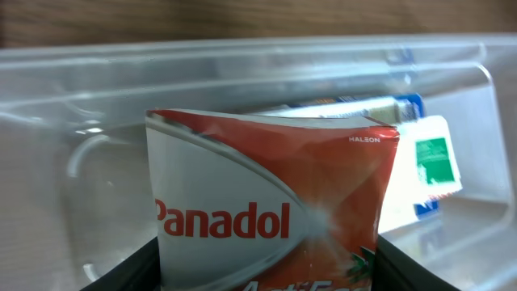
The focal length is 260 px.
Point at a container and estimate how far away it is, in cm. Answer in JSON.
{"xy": [79, 92], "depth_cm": 16.6}
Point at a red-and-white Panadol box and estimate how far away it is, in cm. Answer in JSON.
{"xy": [270, 183], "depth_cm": 6.7}
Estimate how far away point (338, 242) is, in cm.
7.0
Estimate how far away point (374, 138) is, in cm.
7.1
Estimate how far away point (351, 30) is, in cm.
23.8
